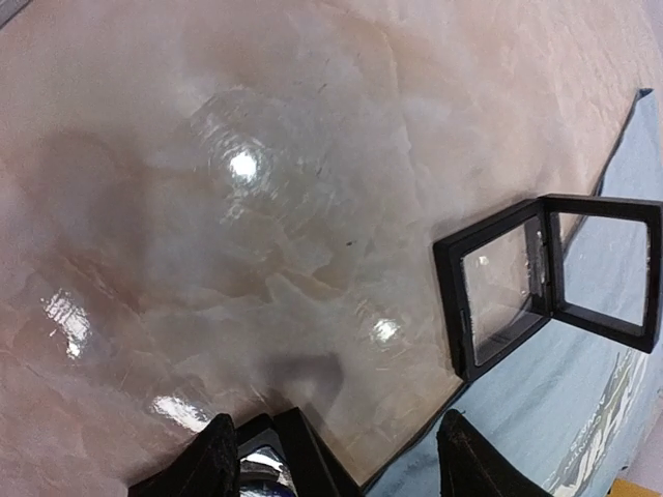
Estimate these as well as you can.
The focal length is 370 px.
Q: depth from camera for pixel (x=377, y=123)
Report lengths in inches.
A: Around 5.0 in.
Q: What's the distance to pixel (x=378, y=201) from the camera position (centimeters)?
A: Around 13.2 cm.
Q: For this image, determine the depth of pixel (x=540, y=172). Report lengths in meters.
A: Around 0.171 m.
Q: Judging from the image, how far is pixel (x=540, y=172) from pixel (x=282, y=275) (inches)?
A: Around 5.7 in.
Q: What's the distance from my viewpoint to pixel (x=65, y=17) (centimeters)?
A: Around 7.6 cm.
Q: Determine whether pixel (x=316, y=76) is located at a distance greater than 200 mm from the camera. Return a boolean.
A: False
